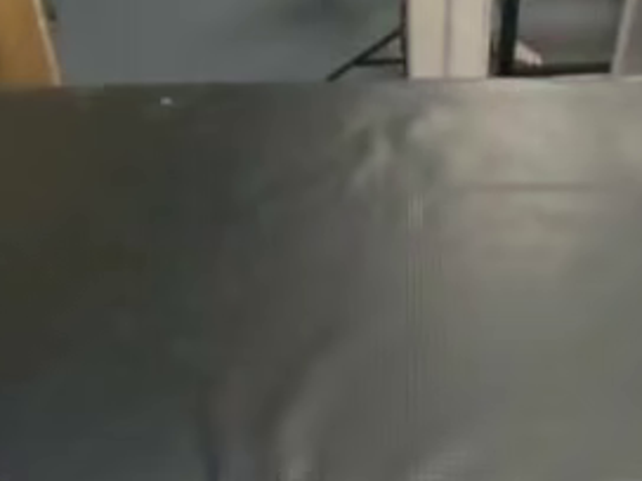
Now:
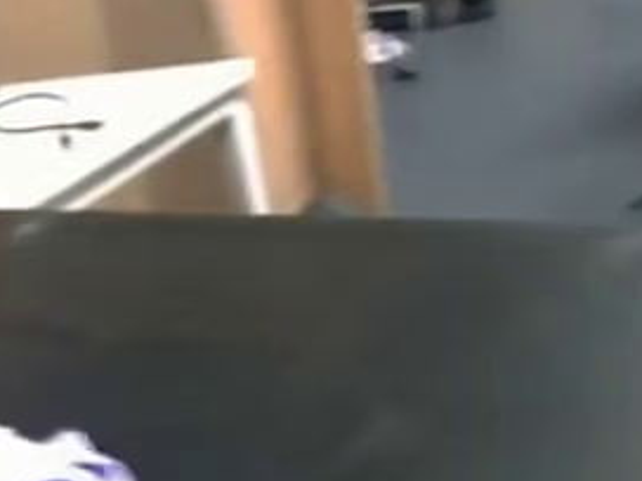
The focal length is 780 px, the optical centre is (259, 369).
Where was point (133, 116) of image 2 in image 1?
out of view
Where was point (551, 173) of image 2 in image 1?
[233, 63]
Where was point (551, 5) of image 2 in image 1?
out of view
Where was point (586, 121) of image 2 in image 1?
[266, 11]
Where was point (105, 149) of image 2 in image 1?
out of view
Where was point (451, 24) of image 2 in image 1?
out of view
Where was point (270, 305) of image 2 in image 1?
out of view
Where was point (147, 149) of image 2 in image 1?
out of view
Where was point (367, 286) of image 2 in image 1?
out of view
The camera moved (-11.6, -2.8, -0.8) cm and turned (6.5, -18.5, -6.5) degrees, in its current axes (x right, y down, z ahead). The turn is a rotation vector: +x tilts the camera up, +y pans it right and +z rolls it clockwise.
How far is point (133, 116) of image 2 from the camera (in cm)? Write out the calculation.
Match in image 1: out of view, so can't triangulate
Depth by eye ~ 109.1 cm
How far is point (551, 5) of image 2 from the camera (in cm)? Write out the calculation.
Match in image 1: out of view, so can't triangulate
Depth by eye ~ 446.5 cm
